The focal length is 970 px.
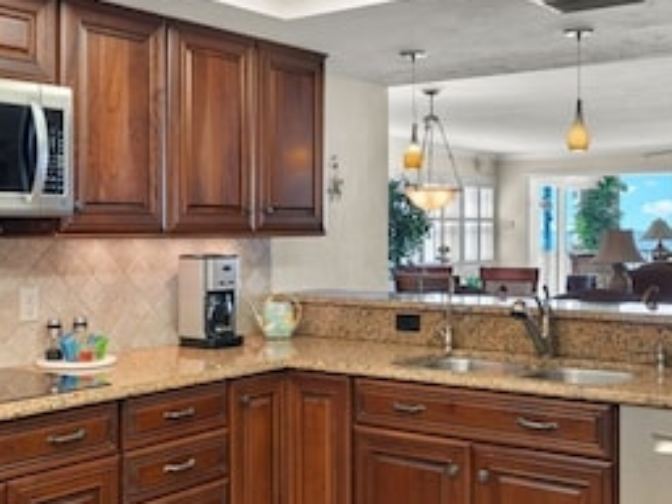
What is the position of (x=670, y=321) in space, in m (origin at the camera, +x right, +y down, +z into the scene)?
(1.14, 0.24, 3.30)

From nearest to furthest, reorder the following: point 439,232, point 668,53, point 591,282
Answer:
point 668,53 < point 591,282 < point 439,232

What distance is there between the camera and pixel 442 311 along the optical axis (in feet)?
12.7

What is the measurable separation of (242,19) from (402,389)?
1.54 metres

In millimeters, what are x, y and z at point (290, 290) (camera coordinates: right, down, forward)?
(-220, 181, 4660)

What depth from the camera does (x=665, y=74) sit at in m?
6.87

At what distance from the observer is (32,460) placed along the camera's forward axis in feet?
8.98

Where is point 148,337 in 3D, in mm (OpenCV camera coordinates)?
(-760, 344, 3937)

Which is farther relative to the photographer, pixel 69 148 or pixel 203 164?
pixel 203 164

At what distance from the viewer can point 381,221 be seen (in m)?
5.31

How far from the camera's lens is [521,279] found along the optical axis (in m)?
10.5

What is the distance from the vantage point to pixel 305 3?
3665mm

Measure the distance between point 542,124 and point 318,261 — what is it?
18.4ft

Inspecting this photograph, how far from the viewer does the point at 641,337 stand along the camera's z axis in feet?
11.1

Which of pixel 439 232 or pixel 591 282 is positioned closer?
pixel 591 282

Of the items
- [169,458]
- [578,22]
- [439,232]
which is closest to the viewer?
[169,458]

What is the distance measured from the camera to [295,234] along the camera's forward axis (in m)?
4.22

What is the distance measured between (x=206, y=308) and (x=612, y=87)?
4688mm

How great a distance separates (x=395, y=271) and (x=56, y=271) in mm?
4654

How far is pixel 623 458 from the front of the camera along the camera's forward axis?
2794 millimetres

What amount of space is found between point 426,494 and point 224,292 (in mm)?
1239

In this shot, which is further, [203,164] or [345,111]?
[345,111]

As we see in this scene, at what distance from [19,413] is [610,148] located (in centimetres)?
1087
